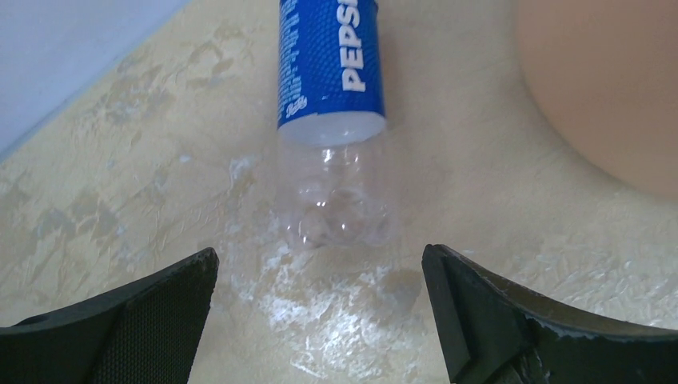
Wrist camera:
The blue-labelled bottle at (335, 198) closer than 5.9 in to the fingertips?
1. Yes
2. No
1.
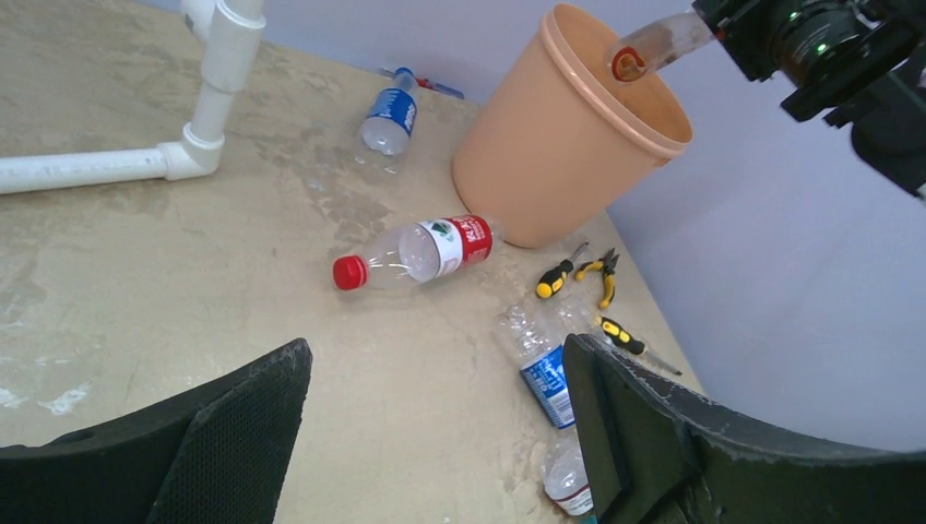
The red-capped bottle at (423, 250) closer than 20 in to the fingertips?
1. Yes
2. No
1.
